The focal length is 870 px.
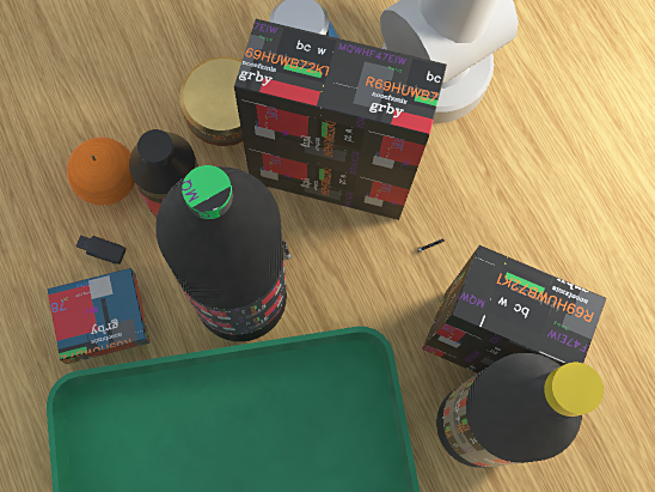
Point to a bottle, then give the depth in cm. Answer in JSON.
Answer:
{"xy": [518, 411], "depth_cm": 58.2}

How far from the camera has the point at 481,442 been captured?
2.118 feet

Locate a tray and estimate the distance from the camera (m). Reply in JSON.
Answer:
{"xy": [239, 472], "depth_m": 0.784}

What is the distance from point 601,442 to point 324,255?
30.6 cm

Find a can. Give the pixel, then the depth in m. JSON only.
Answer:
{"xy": [213, 102], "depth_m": 0.846}

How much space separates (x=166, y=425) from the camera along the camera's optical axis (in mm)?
793

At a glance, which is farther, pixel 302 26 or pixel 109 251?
pixel 109 251

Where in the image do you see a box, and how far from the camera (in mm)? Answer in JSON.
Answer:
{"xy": [98, 316], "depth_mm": 796}

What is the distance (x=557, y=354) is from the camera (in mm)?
656

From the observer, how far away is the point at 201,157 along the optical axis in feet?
2.846

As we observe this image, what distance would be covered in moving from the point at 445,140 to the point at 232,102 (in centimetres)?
21.7

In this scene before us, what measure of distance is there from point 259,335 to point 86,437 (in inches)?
7.20

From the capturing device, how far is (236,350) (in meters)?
0.770

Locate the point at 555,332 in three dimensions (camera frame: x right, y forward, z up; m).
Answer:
(0.170, 0.660, -0.064)

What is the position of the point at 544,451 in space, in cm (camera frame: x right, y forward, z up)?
(14.9, 60.5, -14.1)

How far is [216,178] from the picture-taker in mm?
533

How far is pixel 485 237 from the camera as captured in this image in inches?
33.59

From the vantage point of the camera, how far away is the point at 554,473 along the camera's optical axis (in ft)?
2.609
